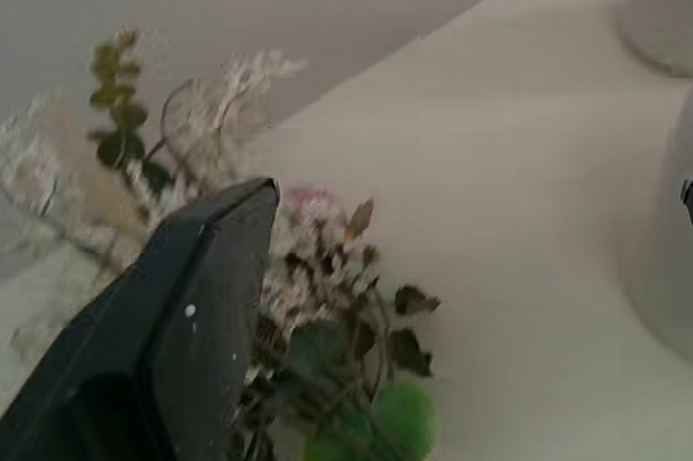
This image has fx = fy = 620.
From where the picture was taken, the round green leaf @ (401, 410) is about 8 inches away.
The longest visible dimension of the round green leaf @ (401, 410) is 1 inch.
